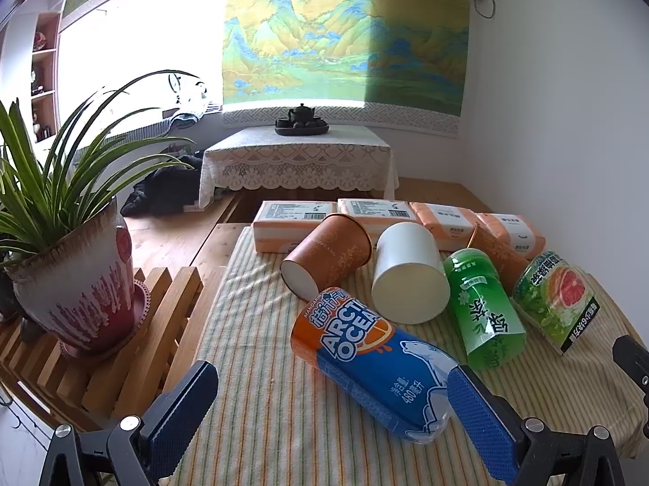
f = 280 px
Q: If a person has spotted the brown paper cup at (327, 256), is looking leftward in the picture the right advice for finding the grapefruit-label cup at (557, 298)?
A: no
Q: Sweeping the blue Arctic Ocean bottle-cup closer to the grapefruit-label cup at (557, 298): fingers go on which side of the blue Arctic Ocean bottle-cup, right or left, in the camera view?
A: left
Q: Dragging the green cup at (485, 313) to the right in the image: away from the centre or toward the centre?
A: away from the centre
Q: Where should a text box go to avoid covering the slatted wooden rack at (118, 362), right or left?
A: right
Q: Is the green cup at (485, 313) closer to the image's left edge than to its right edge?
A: no
